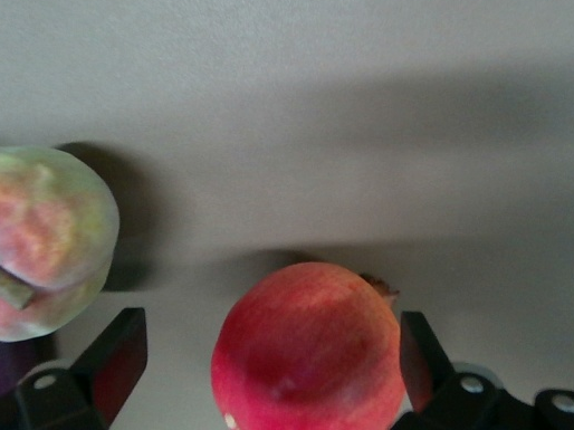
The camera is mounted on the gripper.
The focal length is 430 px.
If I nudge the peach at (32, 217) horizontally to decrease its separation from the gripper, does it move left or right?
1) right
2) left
1

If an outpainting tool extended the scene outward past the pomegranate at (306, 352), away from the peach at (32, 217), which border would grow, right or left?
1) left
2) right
2

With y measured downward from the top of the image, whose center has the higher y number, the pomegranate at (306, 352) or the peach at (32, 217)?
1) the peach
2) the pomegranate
2

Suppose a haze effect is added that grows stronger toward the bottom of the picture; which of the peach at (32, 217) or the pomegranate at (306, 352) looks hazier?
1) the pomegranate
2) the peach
1

